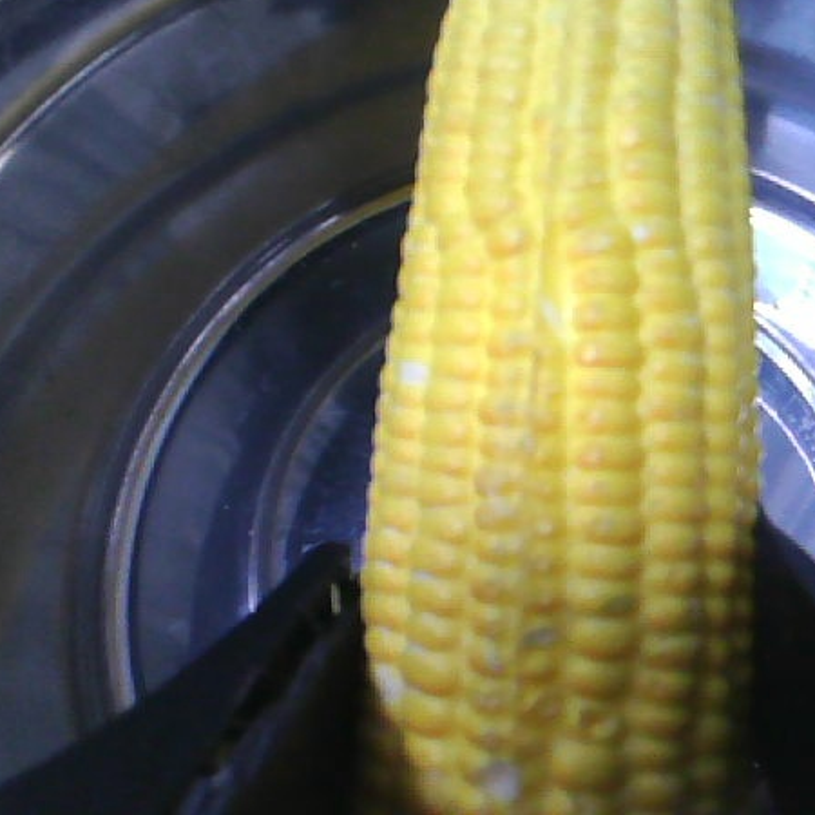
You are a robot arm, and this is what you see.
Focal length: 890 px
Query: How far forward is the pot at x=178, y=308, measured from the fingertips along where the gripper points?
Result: About 7.9 cm.
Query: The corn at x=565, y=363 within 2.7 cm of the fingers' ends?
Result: No.
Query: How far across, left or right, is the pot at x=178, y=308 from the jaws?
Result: Left by 7.7 cm.
